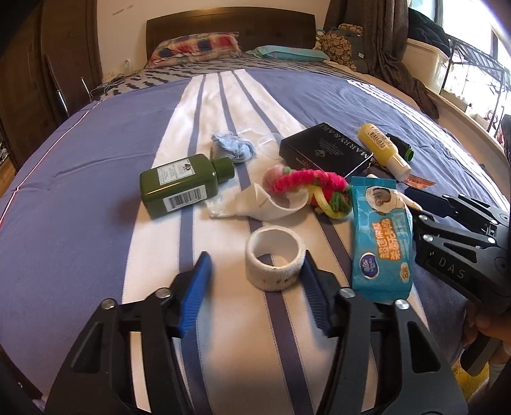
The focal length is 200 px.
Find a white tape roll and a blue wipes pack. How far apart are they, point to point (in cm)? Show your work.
White tape roll: at (279, 241), depth ≈ 11.7 cm
Blue wipes pack: at (382, 274), depth ≈ 9.2 cm
Offset in the image plane ≈ 6.1 cm
Depth offset = 11.7 - 9.2 = 2.5 cm
Distance = √(offset in the image plane² + depth offset²) = √(6.1² + 2.5²) = 6.6 cm
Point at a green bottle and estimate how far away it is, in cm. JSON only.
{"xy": [179, 183], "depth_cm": 14.0}
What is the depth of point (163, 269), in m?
0.116
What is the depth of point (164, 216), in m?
0.148
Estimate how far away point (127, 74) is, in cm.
118.1
